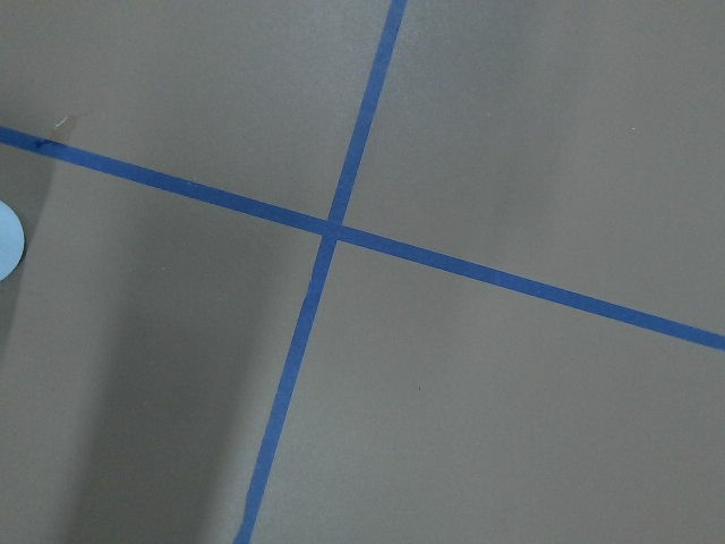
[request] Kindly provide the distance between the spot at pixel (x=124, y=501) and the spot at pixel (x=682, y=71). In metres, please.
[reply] approx. 0.470 m
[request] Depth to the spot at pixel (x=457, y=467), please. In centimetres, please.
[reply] approx. 34.5 cm
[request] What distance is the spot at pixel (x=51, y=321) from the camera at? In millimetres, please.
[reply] approx. 327 mm
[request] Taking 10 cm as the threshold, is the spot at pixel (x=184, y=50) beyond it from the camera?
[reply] yes
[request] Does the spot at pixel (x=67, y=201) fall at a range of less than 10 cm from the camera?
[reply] no
